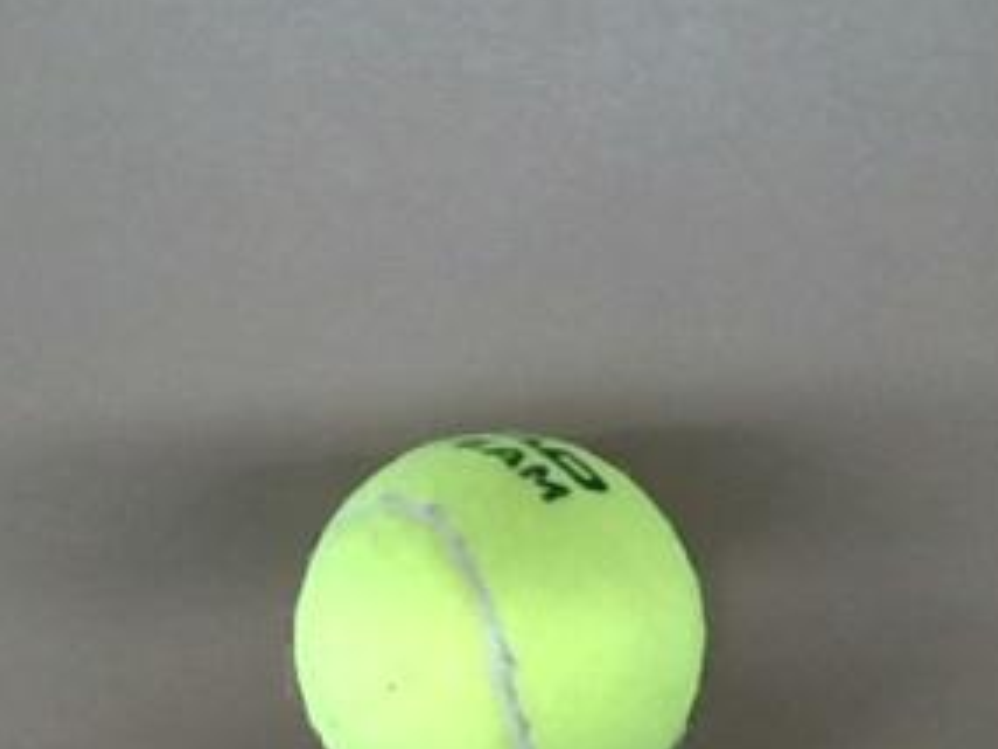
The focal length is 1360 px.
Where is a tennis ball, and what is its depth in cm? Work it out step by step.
Position in the image: (502, 624)
Edges: (295, 638), (702, 638)
Size in pixels = 702 - 295 = 407 px
Real size: about 6.3 cm
Depth = focal length * real size / size in pixels = 1360 * 6.3 / 407 = 21.1 cm
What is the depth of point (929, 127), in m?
0.23
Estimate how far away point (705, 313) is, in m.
0.24
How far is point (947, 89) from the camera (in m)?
0.23
